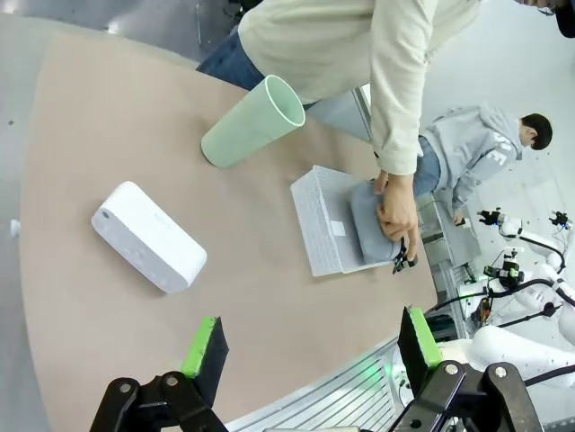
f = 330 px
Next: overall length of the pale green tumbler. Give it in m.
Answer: 0.176 m.
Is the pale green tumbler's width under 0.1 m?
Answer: Yes.
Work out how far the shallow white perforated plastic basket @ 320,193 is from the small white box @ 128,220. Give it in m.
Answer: 0.366 m.
